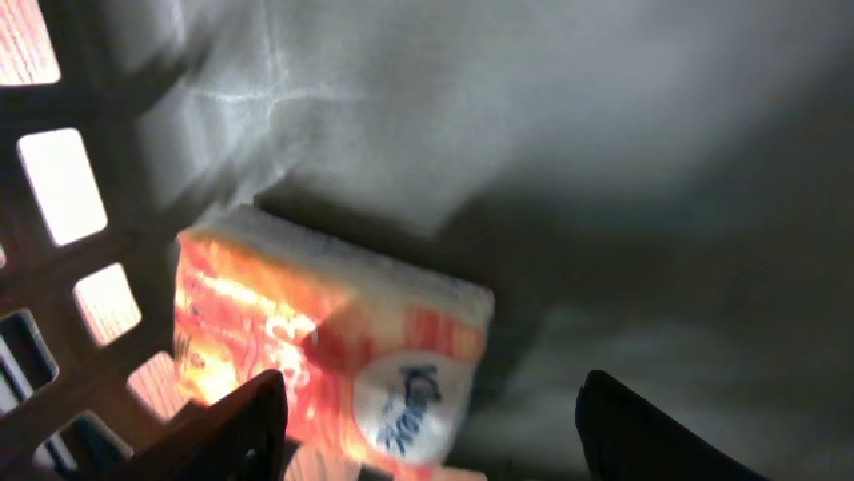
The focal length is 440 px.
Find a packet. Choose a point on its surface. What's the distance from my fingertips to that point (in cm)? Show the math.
Where the fingertips would meet: at (425, 395), depth ≈ 9.5 cm
Packet: at (298, 305), depth ≈ 9.7 cm
Forward = object depth − fingertip depth = 9.7 − 9.5 = 0.2 cm
Right of the fingertips ≈ -2.8 cm
Down from the fingertips ≈ -2.0 cm
Total distance = √(forward² + right² + down²) = √(0.2² + (-2.8)² + (-2.0)²) = 3.4 cm
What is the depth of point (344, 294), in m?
0.095
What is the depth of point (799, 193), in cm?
9.2
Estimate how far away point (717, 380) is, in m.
0.113
